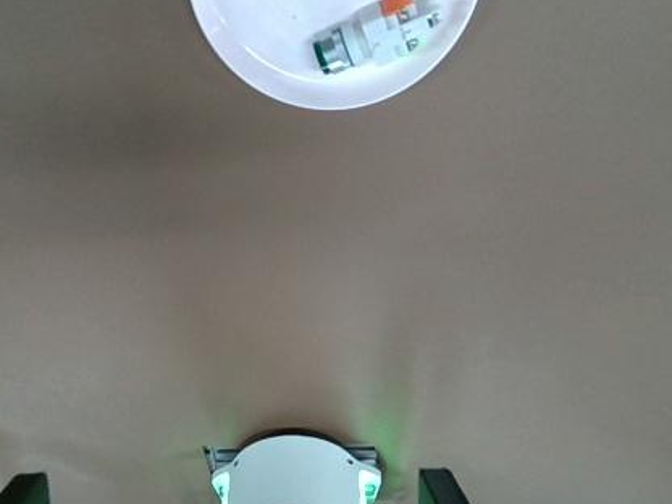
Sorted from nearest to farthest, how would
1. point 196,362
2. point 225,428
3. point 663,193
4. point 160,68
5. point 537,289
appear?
point 160,68
point 663,193
point 537,289
point 196,362
point 225,428

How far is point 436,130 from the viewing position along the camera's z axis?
47.0cm

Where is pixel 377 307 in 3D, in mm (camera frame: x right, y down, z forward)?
(36, 50, 568)

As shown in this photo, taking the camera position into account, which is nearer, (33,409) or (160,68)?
(160,68)

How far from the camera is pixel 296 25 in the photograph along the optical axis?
418 millimetres

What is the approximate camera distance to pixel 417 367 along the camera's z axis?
61.4 centimetres

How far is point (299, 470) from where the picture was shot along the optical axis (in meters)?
0.632

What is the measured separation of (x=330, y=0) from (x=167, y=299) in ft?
0.965

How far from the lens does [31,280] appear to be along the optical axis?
53.7 centimetres

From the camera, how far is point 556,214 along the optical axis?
0.517m

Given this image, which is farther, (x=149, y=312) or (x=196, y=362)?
(x=196, y=362)

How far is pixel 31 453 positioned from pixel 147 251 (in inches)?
13.24

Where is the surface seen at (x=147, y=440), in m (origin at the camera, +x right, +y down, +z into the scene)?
(-0.208, 0.208, 0.671)

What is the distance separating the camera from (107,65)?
0.430 metres

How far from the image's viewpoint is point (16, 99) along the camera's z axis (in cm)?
44.1

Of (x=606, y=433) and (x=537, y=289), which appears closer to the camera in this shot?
(x=537, y=289)

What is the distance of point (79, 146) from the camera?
18.32 inches

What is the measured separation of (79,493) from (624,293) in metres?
0.638

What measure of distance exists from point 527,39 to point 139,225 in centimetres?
32.4

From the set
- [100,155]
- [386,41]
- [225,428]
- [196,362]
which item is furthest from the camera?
[225,428]

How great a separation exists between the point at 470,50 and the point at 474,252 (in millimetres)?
172

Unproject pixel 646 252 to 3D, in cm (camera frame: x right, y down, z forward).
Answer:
(25.6, 0.1, 54.2)

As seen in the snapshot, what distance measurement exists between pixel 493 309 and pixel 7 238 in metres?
0.431
